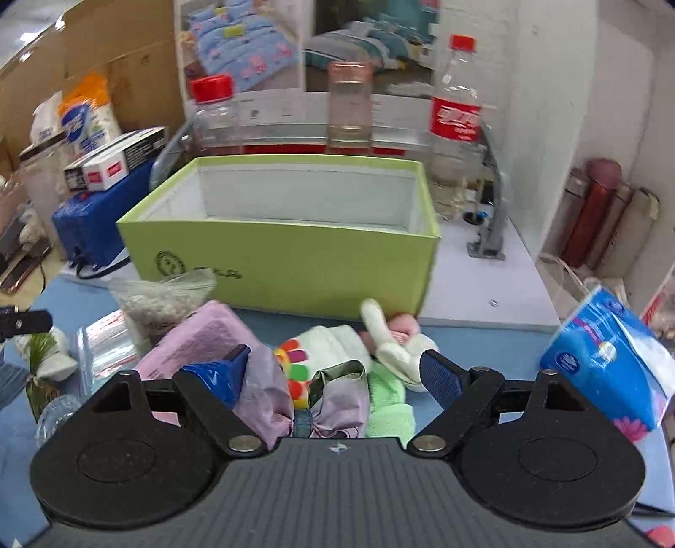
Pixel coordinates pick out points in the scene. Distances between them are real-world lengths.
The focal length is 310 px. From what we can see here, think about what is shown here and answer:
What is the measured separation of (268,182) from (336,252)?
0.613ft

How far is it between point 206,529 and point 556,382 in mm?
92

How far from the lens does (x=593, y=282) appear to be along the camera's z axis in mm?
412

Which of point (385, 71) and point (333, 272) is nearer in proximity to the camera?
point (333, 272)

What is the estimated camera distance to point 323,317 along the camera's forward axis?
0.898 feet

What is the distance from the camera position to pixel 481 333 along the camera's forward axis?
0.268 meters

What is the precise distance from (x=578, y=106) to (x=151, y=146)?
562 millimetres

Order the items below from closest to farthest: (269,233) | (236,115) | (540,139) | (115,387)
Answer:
1. (115,387)
2. (269,233)
3. (540,139)
4. (236,115)

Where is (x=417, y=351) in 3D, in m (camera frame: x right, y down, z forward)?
(0.056, 0.055, 0.219)

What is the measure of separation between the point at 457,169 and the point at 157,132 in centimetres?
44.0

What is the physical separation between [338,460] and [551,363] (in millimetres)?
254

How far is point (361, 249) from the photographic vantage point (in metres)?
0.218

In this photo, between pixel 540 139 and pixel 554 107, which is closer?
pixel 554 107

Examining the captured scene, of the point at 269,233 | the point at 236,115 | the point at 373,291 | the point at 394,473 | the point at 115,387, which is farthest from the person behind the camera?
the point at 236,115

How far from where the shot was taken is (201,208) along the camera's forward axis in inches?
14.99

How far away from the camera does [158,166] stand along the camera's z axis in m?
0.325

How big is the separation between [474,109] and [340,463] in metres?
0.360

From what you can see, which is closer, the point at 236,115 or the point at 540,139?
the point at 540,139

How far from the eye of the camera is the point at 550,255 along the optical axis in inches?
19.42

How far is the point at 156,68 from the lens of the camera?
1.287 ft

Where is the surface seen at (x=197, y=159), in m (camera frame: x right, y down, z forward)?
(-0.179, -0.147, 0.351)

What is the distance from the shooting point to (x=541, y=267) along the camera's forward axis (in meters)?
0.478

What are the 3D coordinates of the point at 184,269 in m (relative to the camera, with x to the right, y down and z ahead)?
(-0.139, -0.005, 0.260)
